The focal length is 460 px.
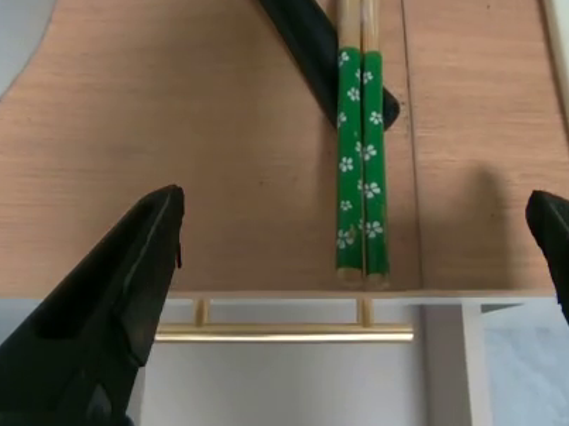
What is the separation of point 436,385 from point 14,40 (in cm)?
51.0

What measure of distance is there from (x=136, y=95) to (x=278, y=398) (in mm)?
444

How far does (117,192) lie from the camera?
0.558ft

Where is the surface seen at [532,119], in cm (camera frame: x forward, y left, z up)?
(18.3, -10.2, 3.9)

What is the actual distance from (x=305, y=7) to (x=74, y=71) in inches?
3.61

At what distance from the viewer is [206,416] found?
1.742ft

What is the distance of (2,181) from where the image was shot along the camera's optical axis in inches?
6.72

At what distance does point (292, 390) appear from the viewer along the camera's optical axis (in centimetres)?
54.2

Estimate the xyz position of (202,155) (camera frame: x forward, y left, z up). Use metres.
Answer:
(0.175, 0.030, 0.021)

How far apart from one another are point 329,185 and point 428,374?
0.451 meters

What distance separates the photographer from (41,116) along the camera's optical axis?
7.02 inches

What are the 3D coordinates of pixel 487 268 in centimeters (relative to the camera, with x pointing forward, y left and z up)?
(16.3, -7.4, -2.0)

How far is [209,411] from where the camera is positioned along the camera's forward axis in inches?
20.98

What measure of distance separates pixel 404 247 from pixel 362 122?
0.158 feet

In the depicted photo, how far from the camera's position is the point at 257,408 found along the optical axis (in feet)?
1.760

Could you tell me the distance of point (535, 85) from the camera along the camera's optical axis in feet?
0.618

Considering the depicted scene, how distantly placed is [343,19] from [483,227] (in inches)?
3.82

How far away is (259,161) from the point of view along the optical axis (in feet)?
0.574
